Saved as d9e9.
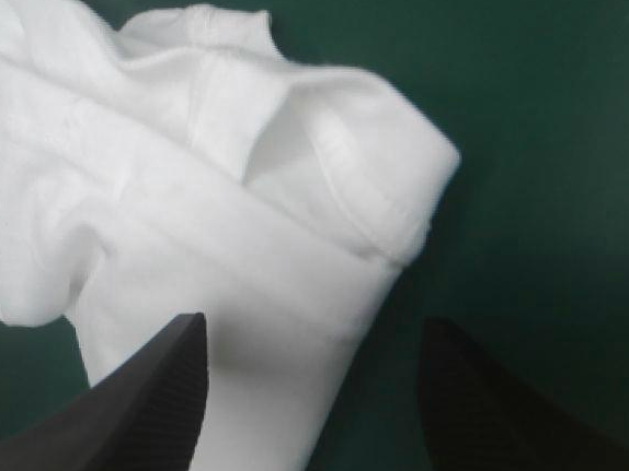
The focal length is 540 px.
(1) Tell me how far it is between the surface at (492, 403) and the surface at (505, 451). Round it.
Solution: 1 centimeter
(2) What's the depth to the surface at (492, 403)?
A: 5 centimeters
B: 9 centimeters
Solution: B
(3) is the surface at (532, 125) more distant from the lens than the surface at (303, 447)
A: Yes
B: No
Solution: B
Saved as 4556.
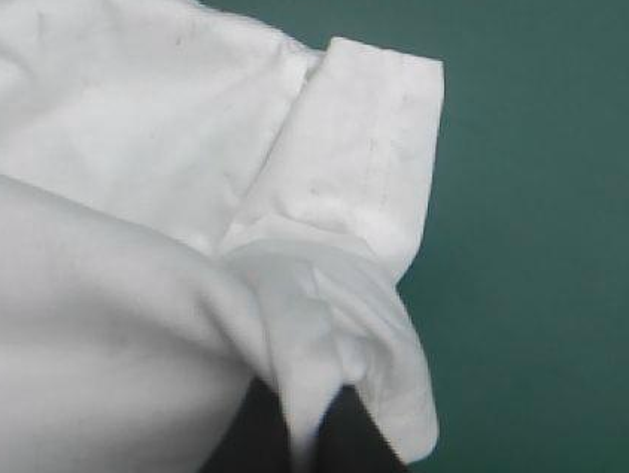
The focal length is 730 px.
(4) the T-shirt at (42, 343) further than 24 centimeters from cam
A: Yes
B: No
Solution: B
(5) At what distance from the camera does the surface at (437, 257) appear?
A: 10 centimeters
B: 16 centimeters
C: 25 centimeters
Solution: C
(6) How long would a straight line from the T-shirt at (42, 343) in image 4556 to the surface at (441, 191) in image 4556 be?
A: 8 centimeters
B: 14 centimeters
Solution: B
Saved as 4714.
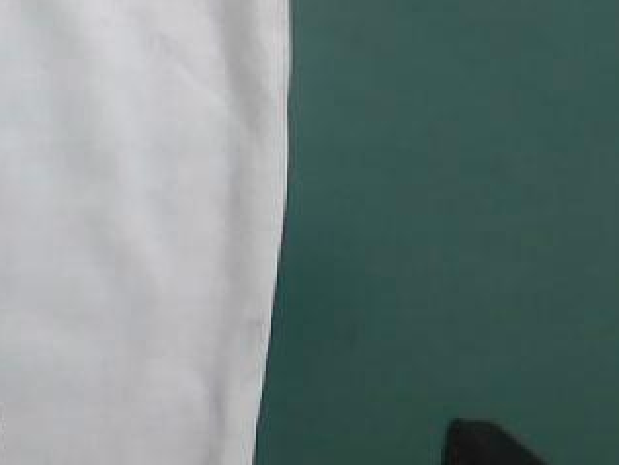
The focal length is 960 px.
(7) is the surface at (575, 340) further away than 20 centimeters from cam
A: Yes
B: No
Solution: A
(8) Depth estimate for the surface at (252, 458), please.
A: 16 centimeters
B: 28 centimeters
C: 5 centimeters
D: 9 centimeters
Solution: B
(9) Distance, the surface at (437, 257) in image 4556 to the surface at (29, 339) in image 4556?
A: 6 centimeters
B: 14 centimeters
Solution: B
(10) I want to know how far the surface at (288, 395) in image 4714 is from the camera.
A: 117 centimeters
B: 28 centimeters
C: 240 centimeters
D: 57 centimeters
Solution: B
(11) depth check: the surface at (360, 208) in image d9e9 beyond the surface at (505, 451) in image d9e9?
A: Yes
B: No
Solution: A
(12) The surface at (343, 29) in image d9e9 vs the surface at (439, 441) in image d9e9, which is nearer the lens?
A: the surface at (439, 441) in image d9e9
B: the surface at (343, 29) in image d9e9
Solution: A
